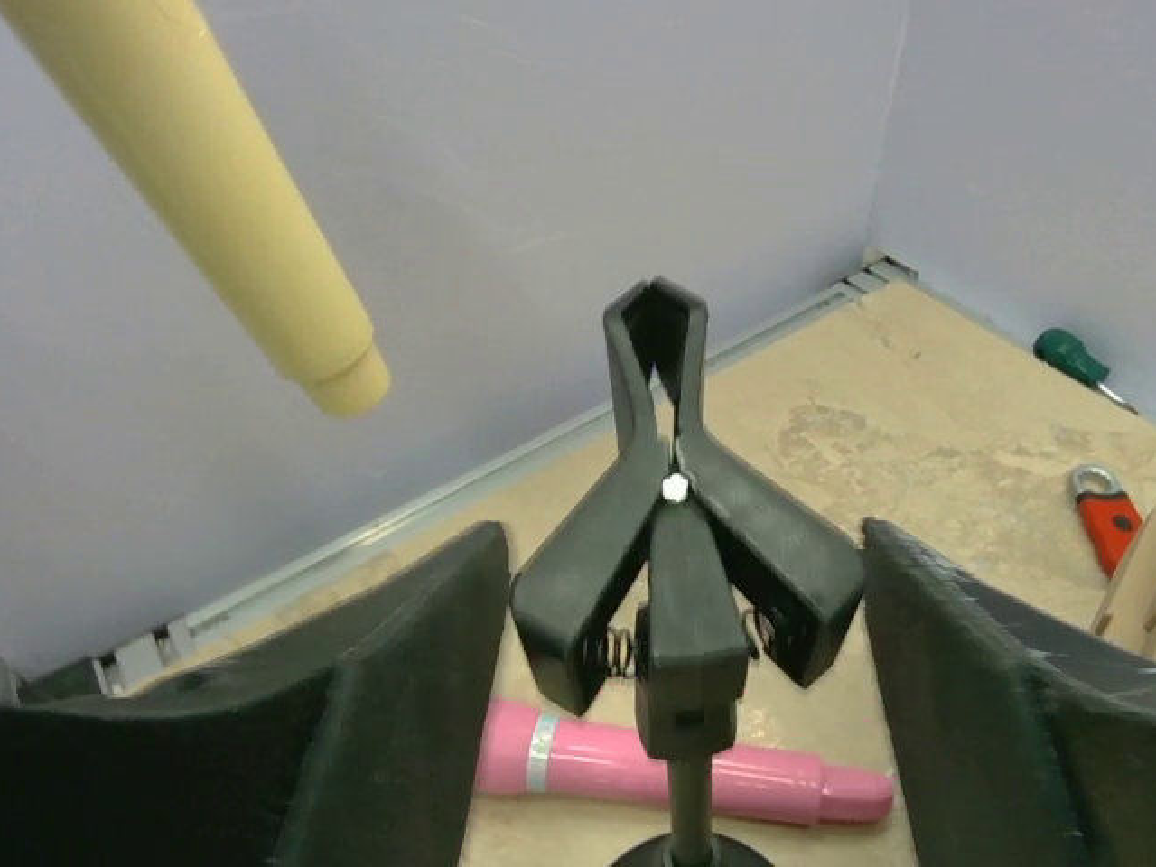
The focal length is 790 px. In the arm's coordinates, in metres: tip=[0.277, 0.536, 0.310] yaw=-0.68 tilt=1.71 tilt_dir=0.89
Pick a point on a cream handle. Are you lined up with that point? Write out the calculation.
Cream handle: pixel (217, 197)
Spot straight below the gripper: (680, 583)
Error right in the picture ≈ -0.108 m
Error up in the picture ≈ 0.078 m
Picture right, in the arm's axes = (cos(yaw), sin(yaw)) = (cos(-0.68), sin(-0.68)) = (0.778, -0.629)
Picture up, in the arm's axes = (-sin(yaw), cos(yaw)) = (0.629, 0.778)
Move = error right × picture right + error up × picture up = -0.108 × (0.778, -0.629) + 0.078 × (0.629, 0.778) = (-0.035, 0.129) m
Target = tip + move = (0.277, 0.536) + (-0.035, 0.129) = (0.242, 0.665) m
Length of the move = √((-0.035)² + 0.129²) = 0.134 m
Lined up (within 0.02 m)? 0.134 ≥ 0.02, so no
